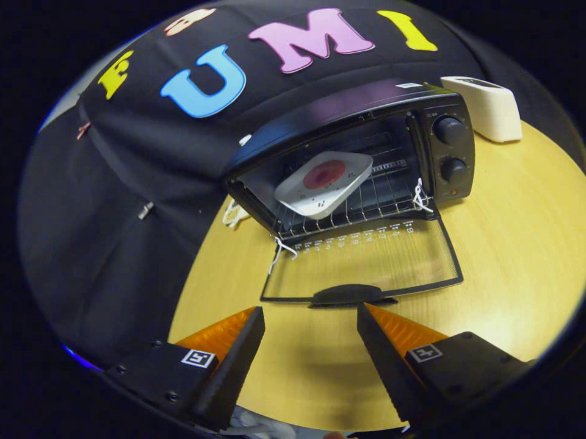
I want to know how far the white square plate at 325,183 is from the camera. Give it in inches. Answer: 12.3 inches.
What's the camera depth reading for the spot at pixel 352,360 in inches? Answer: 7.2 inches.
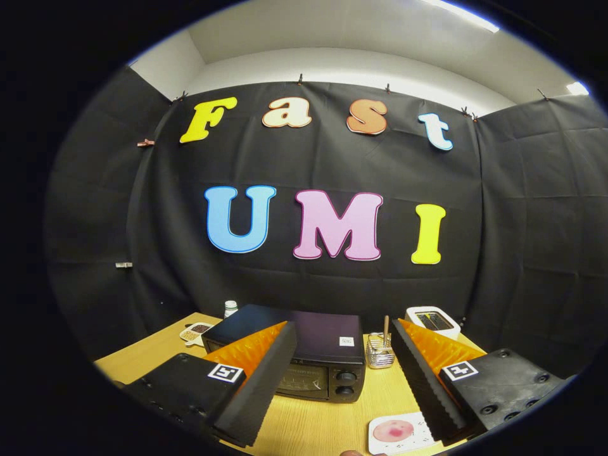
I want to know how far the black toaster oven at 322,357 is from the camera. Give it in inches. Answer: 11.8 inches.
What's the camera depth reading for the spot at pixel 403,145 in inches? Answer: 34.1 inches.
